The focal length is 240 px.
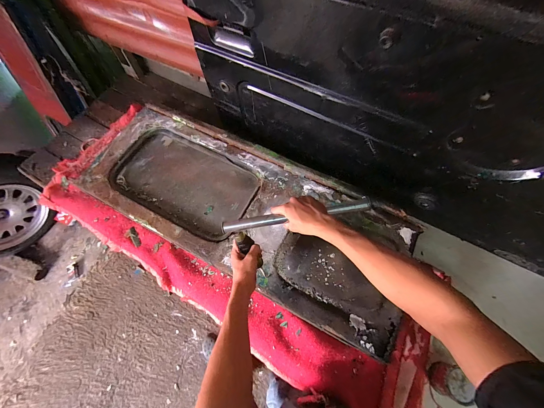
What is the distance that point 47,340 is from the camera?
121.6cm

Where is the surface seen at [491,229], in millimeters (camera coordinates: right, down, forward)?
(588, 68, 650)

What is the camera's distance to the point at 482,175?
53.9 cm

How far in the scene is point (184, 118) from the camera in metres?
0.831

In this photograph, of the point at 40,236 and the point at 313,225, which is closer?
the point at 313,225

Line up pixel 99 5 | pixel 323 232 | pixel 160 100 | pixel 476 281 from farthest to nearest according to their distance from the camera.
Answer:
pixel 160 100, pixel 99 5, pixel 476 281, pixel 323 232

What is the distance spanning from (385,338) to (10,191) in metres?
1.872

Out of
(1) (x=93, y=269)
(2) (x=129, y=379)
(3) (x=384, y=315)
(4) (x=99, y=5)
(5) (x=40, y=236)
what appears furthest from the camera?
(5) (x=40, y=236)

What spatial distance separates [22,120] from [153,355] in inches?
54.23

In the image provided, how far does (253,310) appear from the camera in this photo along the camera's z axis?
655 millimetres

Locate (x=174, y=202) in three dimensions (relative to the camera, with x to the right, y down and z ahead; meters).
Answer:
(-0.299, -0.004, 0.748)

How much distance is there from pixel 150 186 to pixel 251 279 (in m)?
0.476

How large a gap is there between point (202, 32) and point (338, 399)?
3.038ft

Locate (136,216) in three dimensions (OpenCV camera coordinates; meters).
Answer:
(-0.393, 0.035, 0.705)

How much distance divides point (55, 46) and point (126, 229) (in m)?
0.755

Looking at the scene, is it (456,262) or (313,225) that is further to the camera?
(456,262)

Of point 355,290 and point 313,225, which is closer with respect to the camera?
point 313,225

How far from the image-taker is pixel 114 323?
1249mm

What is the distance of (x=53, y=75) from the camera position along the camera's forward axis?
89.3cm

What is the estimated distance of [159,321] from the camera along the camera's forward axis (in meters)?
1.249

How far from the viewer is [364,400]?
556mm

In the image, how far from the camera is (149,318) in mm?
1257

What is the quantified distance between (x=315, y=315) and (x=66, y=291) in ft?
5.060
